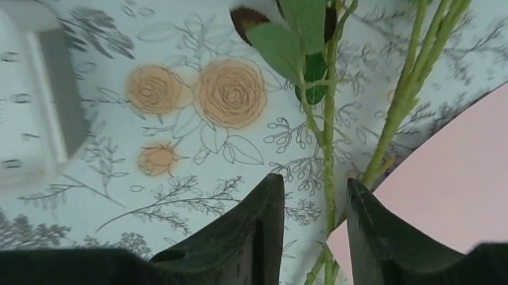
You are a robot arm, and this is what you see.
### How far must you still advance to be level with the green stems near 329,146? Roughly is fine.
6 cm

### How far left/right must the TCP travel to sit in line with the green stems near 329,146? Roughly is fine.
right: 1 cm

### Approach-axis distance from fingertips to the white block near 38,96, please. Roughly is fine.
3 cm

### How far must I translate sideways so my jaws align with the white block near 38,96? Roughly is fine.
left: 12 cm

